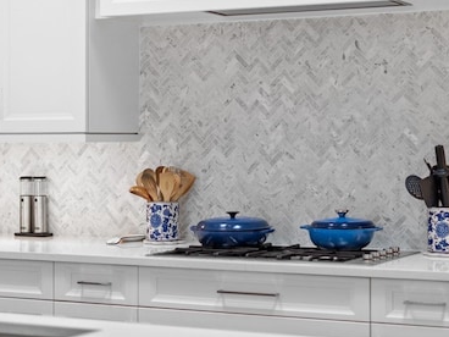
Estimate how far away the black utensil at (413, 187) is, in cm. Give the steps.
Edges: (414, 174), (416, 199)
True size parallel to the image plane ≈ 8.9 cm
Size in pixels = √((416 − 414)² + (199 − 174)²) = 25 px
Focal length ≈ 1010 px
Distance = focal length × true size / size in pixels = 1010 × 8.9 / 25 = 359.6 cm
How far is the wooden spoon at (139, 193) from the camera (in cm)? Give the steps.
Edges: (129, 188), (153, 199)
True size parallel to the image plane ≈ 10.8 cm
Size in pixels = √((153 − 129)² + (199 − 188)²) = 26 px
Distance = focal length × true size / size in pixels = 1010 × 10.8 / 26 = 419.5 cm
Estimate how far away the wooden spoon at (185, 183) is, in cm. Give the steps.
Edges: (189, 172), (176, 199)
True size parallel to the image plane ≈ 12.5 cm
Size in pixels = √((189 − 176)² + (199 − 172)²) = 30 px
Distance = focal length × true size / size in pixels = 1010 × 12.5 / 30 = 420.8 cm
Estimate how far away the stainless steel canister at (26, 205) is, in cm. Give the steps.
Edges: (26, 176), (24, 234)
True size parallel to the image plane ≈ 25.4 cm
Size in pixels = √((26 − 24)² + (234 − 176)²) = 58 px
Distance = focal length × true size / size in pixels = 1010 × 25.4 / 58 = 442.3 cm
